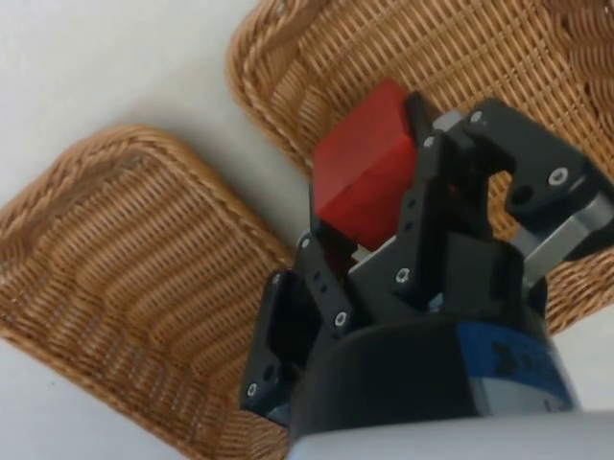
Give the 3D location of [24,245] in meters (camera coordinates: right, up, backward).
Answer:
(-0.195, -0.004, -0.403)

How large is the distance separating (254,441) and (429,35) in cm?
34.9

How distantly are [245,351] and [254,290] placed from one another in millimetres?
66

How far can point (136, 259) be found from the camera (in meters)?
0.43

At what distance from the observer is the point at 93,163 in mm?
319

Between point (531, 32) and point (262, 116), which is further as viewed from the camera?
point (531, 32)

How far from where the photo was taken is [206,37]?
34.6 cm

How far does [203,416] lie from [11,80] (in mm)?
298

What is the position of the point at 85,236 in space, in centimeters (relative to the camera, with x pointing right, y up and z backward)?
(-15.7, 0.3, -41.3)

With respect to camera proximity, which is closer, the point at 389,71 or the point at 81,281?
the point at 389,71

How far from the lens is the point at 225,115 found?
1.227 ft

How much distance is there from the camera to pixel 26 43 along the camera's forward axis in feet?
1.13

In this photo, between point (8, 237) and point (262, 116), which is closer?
point (262, 116)

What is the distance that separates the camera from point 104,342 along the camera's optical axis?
44.4 centimetres

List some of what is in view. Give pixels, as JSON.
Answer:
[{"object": "cube", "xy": [369, 172]}]

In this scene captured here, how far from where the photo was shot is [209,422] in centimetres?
49.9

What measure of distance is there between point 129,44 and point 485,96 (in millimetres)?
214

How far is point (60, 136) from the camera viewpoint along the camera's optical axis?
381 millimetres
